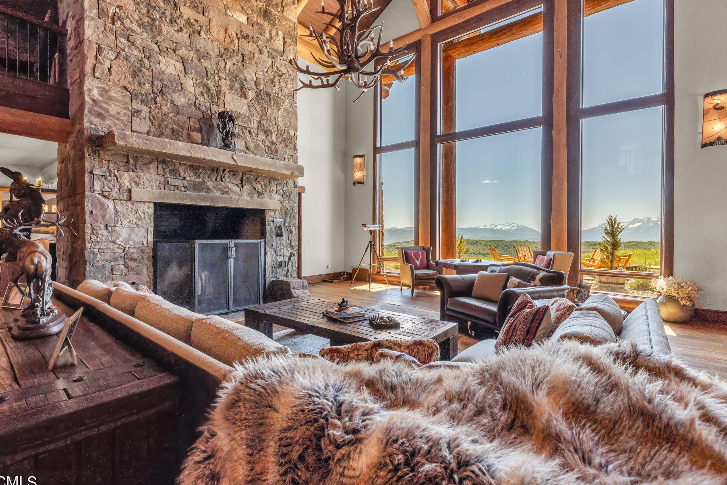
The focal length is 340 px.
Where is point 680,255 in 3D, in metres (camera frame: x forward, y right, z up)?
(4.92, 4.31, -0.17)

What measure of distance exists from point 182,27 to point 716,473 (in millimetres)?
5283

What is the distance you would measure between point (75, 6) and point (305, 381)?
478cm

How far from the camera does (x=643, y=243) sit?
17.6ft

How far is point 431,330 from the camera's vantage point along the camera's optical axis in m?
2.54

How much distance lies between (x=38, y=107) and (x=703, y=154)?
7944mm

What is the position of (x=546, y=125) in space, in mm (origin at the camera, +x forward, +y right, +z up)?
(5909, 3096, 2010)

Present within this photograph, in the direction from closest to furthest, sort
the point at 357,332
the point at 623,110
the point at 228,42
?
the point at 357,332 < the point at 228,42 < the point at 623,110

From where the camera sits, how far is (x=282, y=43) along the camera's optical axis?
516 centimetres

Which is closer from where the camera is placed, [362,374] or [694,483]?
[694,483]

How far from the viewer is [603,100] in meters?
5.56

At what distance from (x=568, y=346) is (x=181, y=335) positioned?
1.37 meters

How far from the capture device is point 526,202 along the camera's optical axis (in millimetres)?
6497

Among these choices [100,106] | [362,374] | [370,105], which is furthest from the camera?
[370,105]

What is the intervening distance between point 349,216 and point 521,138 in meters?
4.00

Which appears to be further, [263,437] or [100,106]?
[100,106]

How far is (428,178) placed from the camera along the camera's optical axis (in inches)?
278

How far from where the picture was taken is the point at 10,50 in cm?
350

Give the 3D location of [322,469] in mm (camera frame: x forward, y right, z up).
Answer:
(612, -75, -400)

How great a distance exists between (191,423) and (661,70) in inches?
278

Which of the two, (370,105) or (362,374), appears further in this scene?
(370,105)

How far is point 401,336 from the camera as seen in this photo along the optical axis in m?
2.36

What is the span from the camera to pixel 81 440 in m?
0.87
